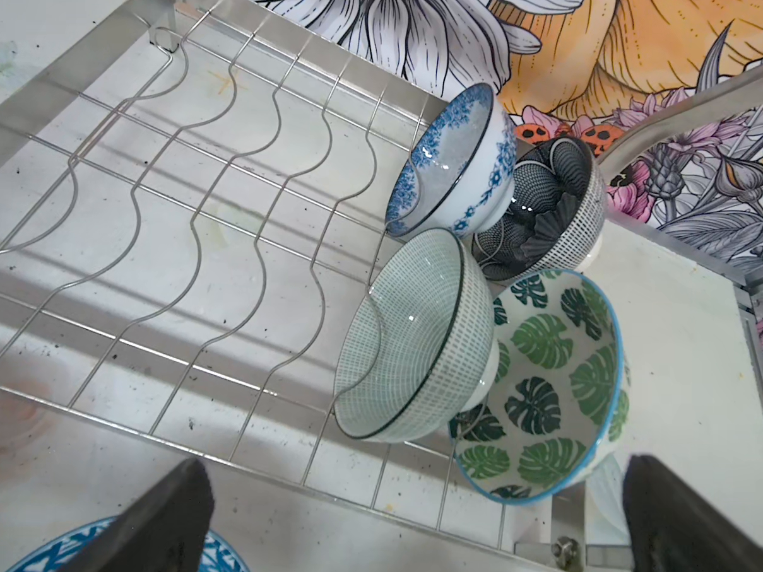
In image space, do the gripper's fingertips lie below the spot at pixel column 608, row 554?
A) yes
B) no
B

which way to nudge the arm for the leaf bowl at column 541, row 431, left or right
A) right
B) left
A

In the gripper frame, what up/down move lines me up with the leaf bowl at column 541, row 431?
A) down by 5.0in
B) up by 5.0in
A

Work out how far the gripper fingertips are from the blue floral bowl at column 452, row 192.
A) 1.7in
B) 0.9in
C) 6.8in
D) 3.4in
C

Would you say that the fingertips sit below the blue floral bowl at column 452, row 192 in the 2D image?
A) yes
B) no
A

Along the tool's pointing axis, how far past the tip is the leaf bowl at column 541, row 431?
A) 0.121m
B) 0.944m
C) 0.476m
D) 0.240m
A

